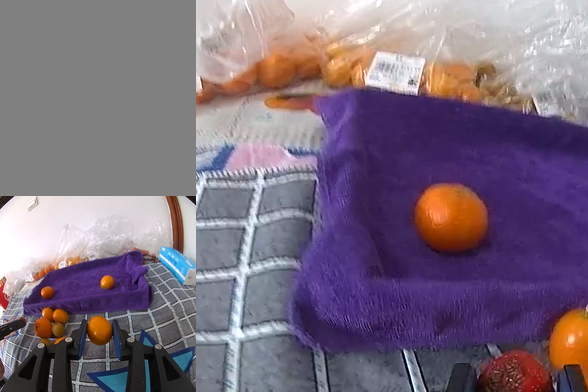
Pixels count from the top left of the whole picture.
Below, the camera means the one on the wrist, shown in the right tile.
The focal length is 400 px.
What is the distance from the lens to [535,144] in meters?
0.344

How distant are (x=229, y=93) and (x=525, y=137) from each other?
283mm

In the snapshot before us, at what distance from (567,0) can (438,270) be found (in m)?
0.367

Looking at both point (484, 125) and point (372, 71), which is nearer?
point (484, 125)

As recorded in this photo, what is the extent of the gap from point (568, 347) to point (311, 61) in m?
0.367

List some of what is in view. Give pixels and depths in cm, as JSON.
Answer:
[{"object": "purple towel", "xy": [556, 186], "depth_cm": 30.7}, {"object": "small red fruit", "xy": [515, 391], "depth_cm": 9.4}, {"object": "mandarin", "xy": [451, 217], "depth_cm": 21.1}]

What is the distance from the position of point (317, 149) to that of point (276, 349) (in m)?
0.174

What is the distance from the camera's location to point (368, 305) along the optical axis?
15.7 centimetres

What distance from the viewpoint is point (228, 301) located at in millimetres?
183

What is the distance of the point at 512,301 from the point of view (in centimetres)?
16.5

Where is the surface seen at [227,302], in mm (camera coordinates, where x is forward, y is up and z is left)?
(182, -47, 84)

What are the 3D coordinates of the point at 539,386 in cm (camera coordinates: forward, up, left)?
(9.5, -5.2, -3.9)

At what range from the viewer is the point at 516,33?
1.319ft

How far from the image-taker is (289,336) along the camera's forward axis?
0.545ft

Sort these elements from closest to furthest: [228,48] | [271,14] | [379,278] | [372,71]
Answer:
[379,278] → [228,48] → [271,14] → [372,71]

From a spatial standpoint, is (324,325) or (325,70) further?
(325,70)

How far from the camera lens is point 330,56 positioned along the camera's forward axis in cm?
40.5

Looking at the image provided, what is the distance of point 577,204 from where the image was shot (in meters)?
0.289
